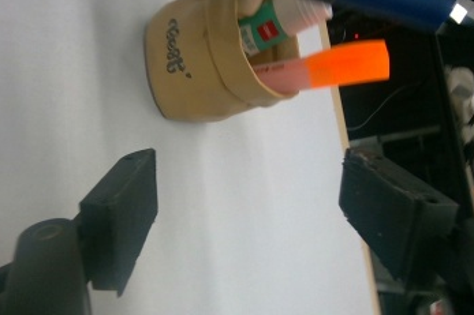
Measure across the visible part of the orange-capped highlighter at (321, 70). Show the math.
Real size: about 1.8 cm
Endpoints: (319, 52), (324, 86)
Size in pixels = sqrt((324 - 319)^2 + (86 - 52)^2) = 34 px
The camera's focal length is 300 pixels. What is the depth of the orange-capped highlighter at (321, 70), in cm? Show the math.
Distance = focal length * real size / size in pixels = 300 * 1.8 / 34 = 15.9 cm
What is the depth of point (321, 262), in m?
0.312
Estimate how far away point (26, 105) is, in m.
0.140
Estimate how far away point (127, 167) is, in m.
0.084
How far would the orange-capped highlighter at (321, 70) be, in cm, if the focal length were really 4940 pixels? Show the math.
Distance = focal length * real size / size in pixels = 4940 * 1.8 / 34 = 261.5 cm
